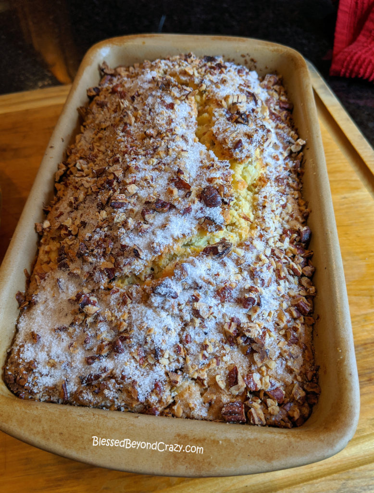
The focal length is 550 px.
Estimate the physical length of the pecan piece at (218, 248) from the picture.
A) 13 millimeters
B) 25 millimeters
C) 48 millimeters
A

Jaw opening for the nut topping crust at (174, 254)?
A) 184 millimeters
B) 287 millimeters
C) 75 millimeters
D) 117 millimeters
D

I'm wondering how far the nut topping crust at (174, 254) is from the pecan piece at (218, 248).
19 millimeters.

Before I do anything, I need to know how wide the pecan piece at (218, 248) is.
6 millimeters.

